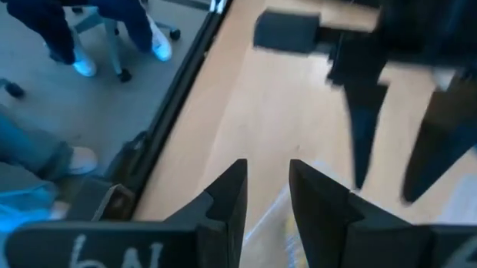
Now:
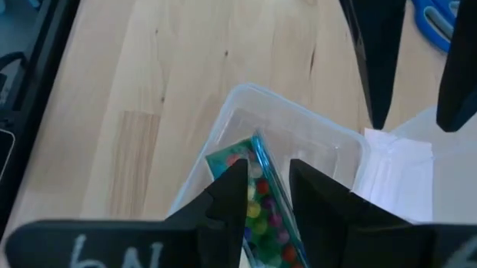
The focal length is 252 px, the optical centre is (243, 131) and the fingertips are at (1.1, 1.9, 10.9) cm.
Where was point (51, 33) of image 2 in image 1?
[167, 118]
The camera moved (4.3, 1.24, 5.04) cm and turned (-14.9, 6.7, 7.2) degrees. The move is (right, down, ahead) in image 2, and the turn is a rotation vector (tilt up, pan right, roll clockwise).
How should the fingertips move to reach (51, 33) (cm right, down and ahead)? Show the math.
In image 1: (167, 118)
Lens distortion: small
With the camera's turn undone = (167, 118) rotated by (14.9, -6.7, -7.2) degrees = (124, 61)
Parallax in x = 124 - 51 = 73 px
Pixels from centre = 124 - 243 = -119 px
Depth = (focal length · move right - pixels from centre · move ahead) / parallax = (252 · 4.3 - (-119) · 5.04) / 73 = (1083.6 - (-599.76)) / 73 = 1683.36 / 73 = 23.1 cm
Right of the camera ≈ -17.9 cm
Down from the camera ≈ -9.1 cm
Offset = (right, down, depth) - fingertips = (-17.9, -9.1, 23.1) - (1.1, 1.9, 10.9) = (-19.0, -11.0, 12.2) cm
Would the fingertips close on that exact spot? no
